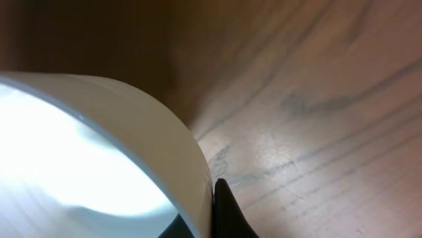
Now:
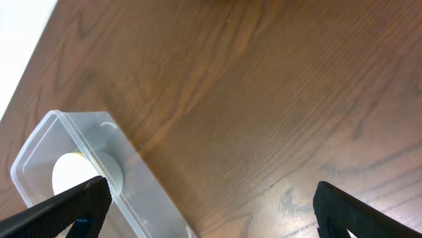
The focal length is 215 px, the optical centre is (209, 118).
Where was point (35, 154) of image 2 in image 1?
out of view
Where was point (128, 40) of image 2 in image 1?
out of view
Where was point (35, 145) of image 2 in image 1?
out of view
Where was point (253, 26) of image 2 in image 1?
out of view
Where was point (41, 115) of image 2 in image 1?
out of view
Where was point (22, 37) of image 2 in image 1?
out of view
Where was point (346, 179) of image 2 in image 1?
[315, 127]
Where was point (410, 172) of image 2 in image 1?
[403, 107]
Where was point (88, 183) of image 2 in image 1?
on the gripper
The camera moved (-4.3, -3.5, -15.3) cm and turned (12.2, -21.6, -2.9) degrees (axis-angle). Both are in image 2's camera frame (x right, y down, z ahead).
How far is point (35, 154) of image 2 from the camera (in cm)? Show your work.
In image 1: out of view, so can't triangulate
Estimated depth ≈ 37.0 cm
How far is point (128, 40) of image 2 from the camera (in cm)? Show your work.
In image 1: out of view, so can't triangulate
Estimated depth ≈ 36.4 cm
